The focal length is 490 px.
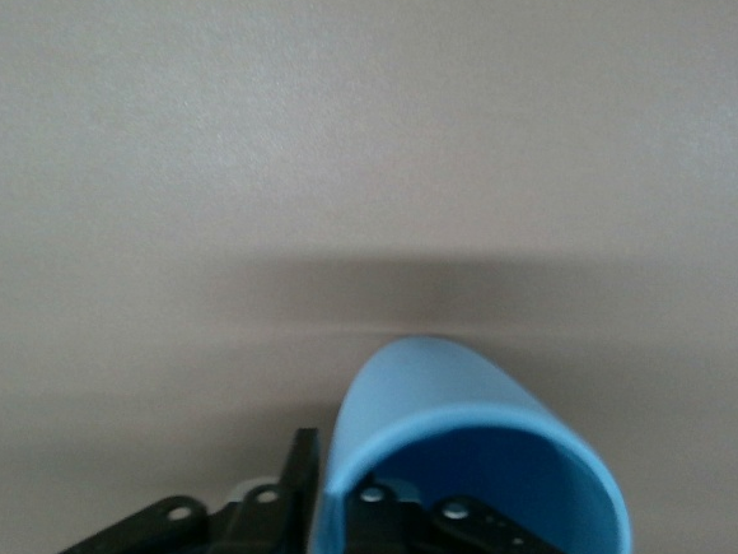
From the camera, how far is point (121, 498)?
0.228 m

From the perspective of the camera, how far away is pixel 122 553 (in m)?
0.096

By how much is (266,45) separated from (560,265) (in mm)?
152

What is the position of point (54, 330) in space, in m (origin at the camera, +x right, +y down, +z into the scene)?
(-0.134, 0.023, 0.206)

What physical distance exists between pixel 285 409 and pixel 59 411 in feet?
0.332

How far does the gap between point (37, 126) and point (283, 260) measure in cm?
11.1

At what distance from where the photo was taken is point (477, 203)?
0.207m

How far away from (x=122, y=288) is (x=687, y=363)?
25.3 cm

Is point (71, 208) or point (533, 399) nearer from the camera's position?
point (533, 399)

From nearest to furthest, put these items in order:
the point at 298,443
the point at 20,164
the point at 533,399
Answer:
1. the point at 298,443
2. the point at 533,399
3. the point at 20,164

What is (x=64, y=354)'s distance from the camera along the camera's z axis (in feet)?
0.685

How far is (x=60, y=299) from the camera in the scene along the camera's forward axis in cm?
20.4

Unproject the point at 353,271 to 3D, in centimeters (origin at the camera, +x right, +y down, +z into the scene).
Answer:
(-0.7, -0.2, 21.1)

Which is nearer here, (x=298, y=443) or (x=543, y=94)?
(x=298, y=443)

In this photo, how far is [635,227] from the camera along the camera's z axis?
0.211 meters

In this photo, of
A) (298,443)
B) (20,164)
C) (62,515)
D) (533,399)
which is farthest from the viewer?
(62,515)

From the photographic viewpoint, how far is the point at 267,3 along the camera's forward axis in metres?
0.185

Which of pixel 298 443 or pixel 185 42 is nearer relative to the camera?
pixel 298 443

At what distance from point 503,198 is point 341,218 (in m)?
0.068

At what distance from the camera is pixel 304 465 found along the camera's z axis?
13.6cm

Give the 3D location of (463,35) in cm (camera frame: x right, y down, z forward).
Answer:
(3.7, -9.4, 19.1)

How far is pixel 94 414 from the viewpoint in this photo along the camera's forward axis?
0.719ft

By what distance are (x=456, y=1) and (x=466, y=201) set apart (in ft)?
0.253
